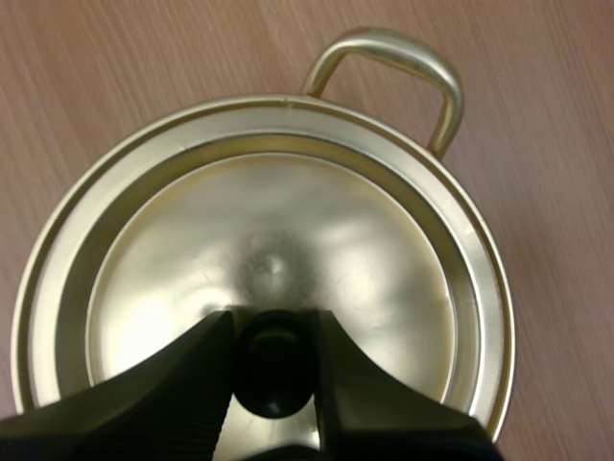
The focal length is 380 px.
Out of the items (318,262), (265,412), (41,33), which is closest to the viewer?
(265,412)

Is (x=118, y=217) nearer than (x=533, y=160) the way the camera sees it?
Yes

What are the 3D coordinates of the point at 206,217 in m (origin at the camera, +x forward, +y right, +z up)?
(0.132, -0.038, 0.004)

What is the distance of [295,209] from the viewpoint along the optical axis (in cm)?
13.2

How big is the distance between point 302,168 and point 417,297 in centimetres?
6.2

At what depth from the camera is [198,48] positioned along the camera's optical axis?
0.629 ft

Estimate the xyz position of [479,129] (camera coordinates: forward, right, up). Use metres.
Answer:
(0.201, 0.089, 0.054)

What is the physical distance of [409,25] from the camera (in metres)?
0.198

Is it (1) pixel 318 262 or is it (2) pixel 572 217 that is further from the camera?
(2) pixel 572 217

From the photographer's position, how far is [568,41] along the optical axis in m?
0.203

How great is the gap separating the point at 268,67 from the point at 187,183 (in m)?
0.095

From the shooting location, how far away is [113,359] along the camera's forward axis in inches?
5.23

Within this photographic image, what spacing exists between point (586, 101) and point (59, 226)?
25.8 cm

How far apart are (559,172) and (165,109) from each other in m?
0.215

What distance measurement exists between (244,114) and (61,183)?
0.411ft

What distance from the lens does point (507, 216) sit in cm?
20.2

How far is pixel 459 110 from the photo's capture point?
0.114 meters

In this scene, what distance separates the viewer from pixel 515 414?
20.5cm

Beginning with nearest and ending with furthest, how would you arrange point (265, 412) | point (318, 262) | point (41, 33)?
point (265, 412)
point (318, 262)
point (41, 33)

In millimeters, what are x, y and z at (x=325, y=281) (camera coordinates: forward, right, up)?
(133, 4, -19)

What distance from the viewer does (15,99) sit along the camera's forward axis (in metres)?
0.187

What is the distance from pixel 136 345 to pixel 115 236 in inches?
1.55
